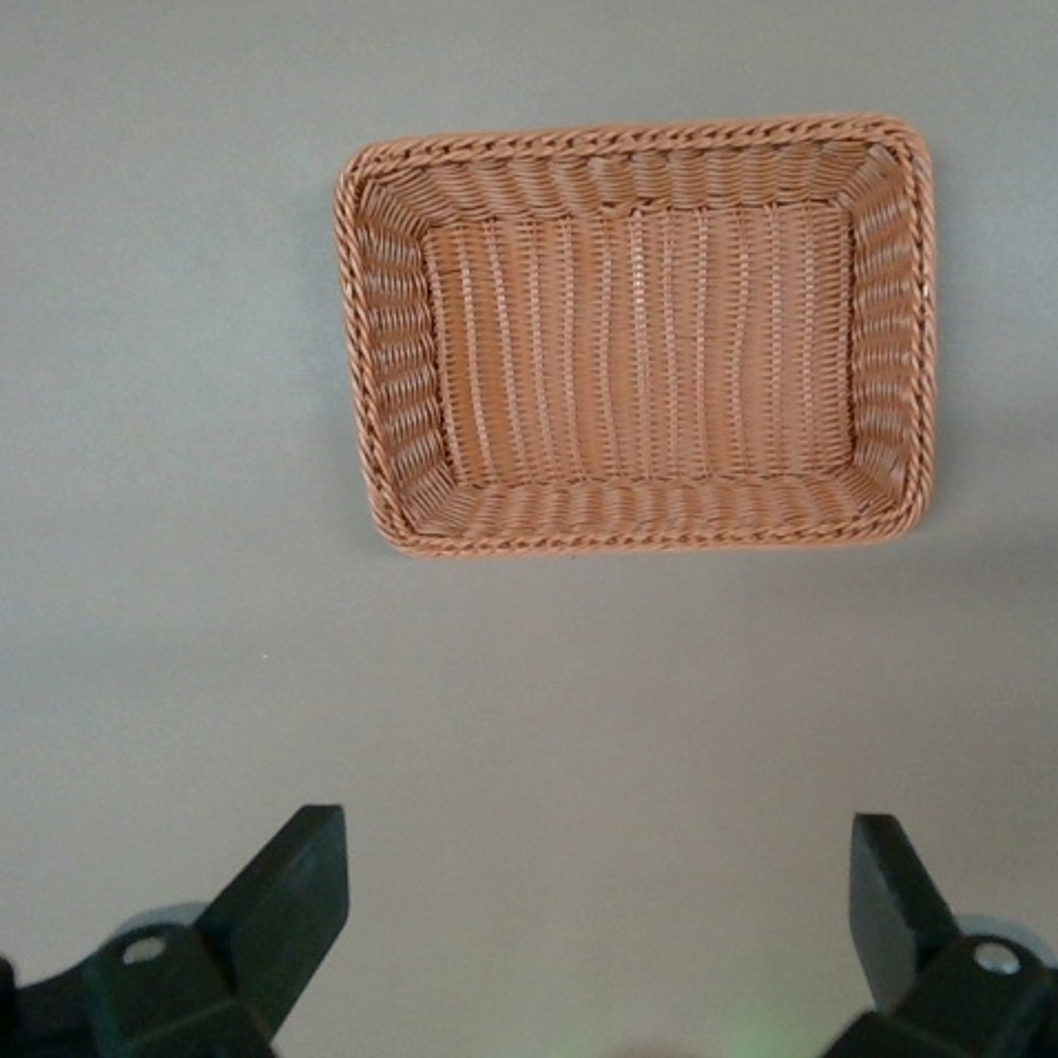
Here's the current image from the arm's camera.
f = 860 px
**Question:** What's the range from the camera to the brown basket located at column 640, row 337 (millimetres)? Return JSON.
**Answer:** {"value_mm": 556}

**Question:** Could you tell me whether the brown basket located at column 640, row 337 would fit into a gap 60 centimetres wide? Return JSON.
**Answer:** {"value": true}

